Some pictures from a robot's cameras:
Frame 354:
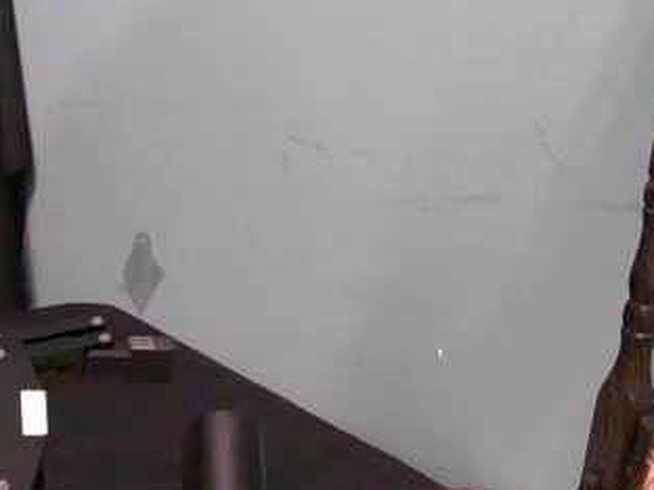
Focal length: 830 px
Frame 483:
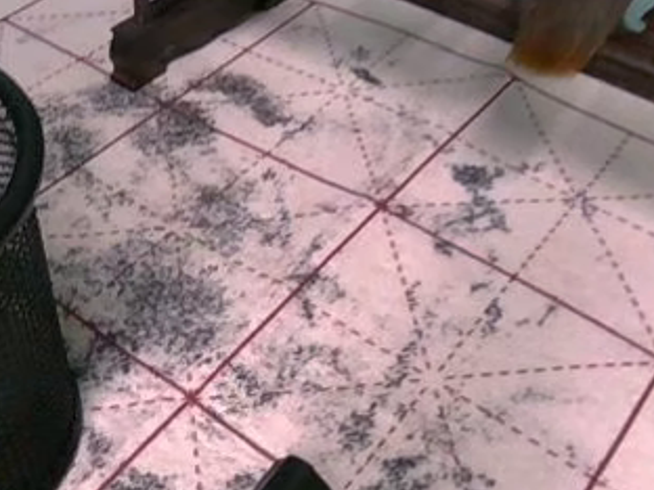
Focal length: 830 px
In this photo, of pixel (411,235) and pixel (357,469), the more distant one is pixel (411,235).
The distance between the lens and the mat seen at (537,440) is 0.23 m.
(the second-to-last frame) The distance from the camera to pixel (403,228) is 0.49 m.
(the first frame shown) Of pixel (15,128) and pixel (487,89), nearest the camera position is pixel (487,89).
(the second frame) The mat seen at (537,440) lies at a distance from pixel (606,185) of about 0.11 m.
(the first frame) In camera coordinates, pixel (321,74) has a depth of 0.52 m.
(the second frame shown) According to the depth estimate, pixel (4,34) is 0.35 m from the camera.
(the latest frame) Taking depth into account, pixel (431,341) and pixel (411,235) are 0.04 m apart.
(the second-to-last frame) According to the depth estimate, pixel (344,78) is 0.51 m from the camera.
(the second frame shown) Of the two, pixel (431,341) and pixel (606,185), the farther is pixel (606,185).
